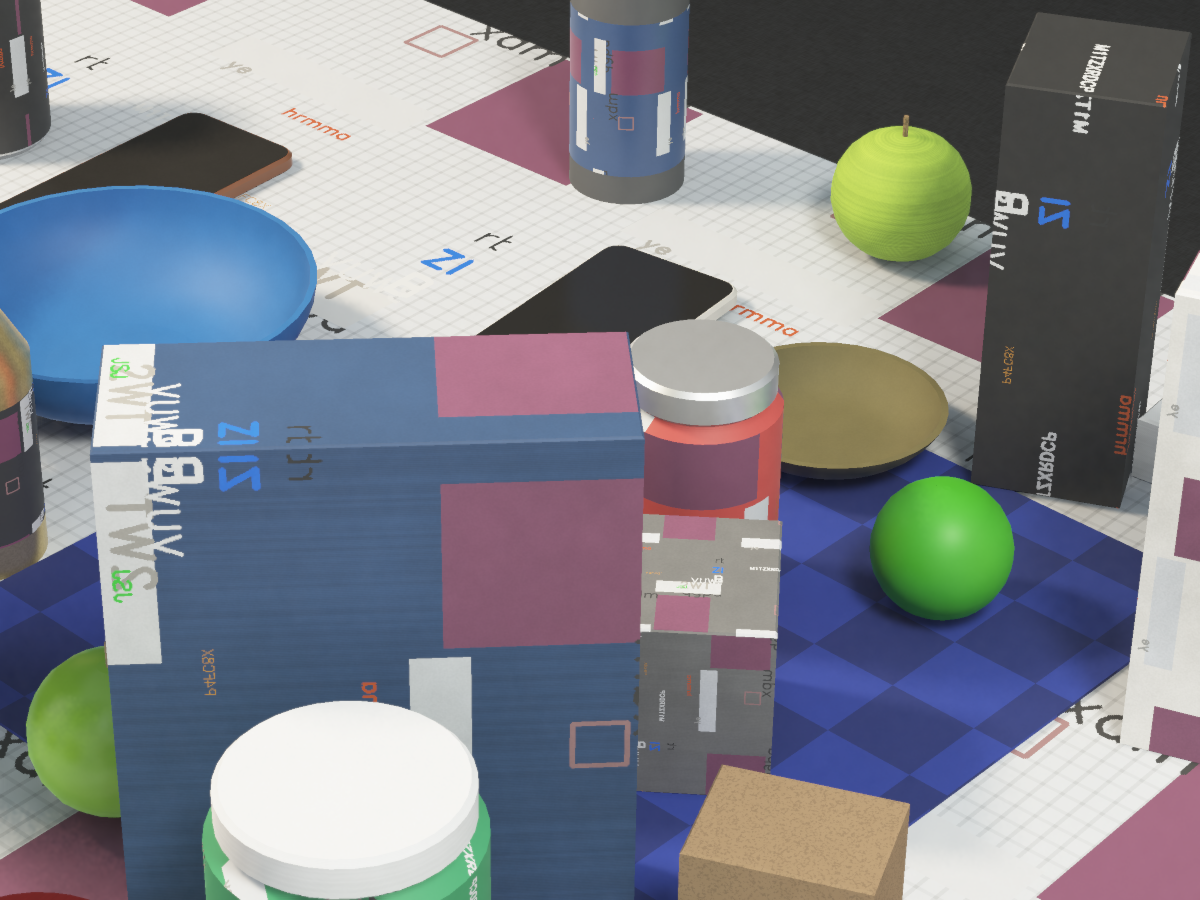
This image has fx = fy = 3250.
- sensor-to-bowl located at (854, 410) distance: 141cm.
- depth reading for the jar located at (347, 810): 95cm.
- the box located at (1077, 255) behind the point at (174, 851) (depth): 24cm.
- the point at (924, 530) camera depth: 125cm.
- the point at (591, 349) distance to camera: 103cm.
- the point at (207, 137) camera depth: 162cm.
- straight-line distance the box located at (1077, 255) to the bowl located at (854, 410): 15cm.
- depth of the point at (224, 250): 149cm.
